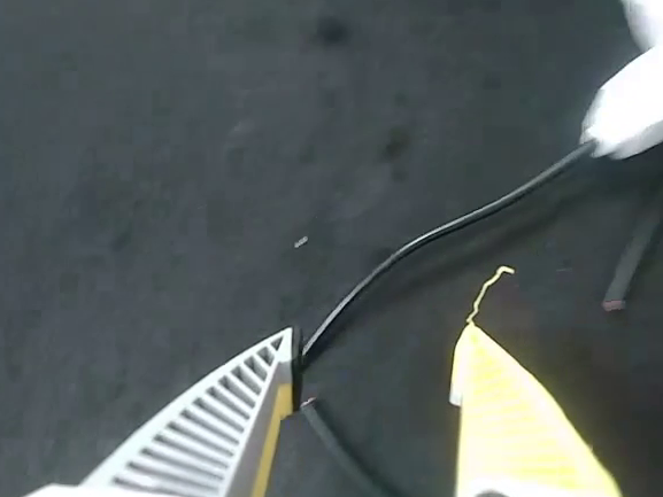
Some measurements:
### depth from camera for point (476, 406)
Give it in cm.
About 9.8 cm from the camera.

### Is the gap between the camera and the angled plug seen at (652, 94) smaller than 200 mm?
Yes.

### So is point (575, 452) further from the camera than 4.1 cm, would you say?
Yes.

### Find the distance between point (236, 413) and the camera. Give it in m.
It's 0.096 m away.

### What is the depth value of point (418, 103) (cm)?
It's about 19.4 cm away.

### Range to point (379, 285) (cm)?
The depth is 17.8 cm.

